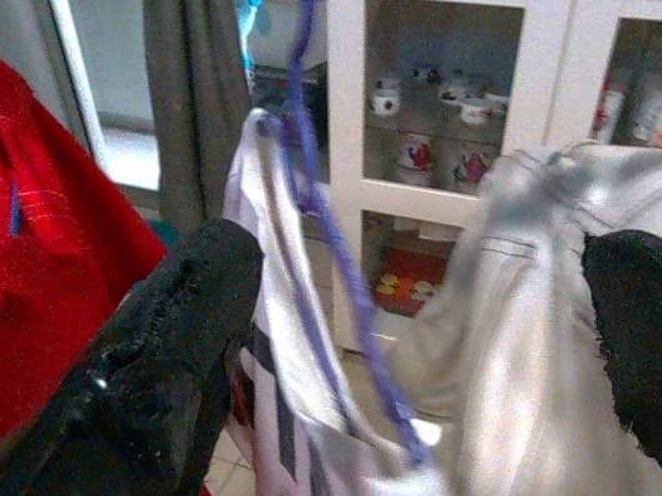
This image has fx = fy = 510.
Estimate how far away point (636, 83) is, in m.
0.761
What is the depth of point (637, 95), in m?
0.766
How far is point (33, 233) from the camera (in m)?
0.288
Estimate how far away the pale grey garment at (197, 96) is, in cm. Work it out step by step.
Physical span ≈ 22.0 cm
Edge pixels: (152, 101), (246, 92)
Apparent span = √((246 - 152)² + (101 - 92)²) = 94 px
Depth = focal length × physical span / apparent span = 510 × 22.0 / 94 = 119.4 cm
